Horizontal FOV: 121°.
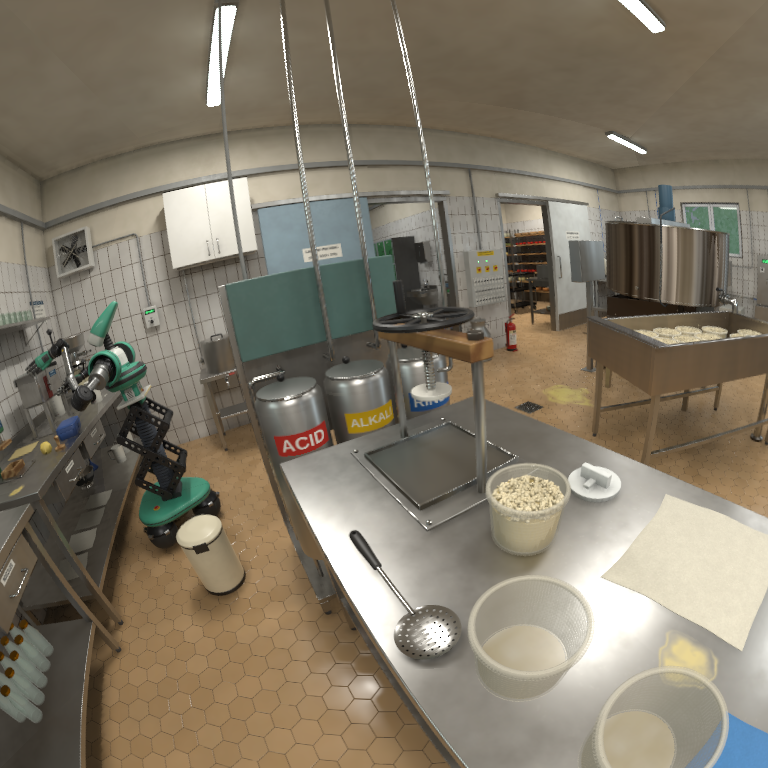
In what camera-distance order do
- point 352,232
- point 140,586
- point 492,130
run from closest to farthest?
point 140,586, point 352,232, point 492,130

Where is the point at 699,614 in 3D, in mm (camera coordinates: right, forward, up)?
(499, 336, -365)

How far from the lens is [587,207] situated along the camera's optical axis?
5.41 metres

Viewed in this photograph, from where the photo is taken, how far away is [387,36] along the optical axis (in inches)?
67.80

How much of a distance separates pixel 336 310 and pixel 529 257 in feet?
28.43

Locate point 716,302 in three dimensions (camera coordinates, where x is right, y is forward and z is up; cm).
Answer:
(270.1, 203.2, 66.2)

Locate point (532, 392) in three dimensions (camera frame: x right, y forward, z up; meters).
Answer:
(1.472, 3.407, -0.084)

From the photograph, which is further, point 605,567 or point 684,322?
point 684,322

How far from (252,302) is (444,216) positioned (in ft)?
11.59

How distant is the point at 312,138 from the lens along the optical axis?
325.0 centimetres

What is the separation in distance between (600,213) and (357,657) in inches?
296.72

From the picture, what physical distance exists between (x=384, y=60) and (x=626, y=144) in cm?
411.3

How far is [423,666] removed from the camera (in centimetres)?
41.3

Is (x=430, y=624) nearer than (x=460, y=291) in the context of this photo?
Yes

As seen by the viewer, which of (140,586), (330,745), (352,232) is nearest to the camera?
(330,745)

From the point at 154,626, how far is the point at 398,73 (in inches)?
164.92

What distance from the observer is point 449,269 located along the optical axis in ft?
14.61

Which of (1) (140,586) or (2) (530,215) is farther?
(2) (530,215)

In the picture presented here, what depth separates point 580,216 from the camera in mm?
5258

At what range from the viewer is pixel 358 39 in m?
1.73

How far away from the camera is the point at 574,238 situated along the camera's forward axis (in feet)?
17.32

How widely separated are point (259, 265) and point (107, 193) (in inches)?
71.70

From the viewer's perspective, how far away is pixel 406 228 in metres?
6.02
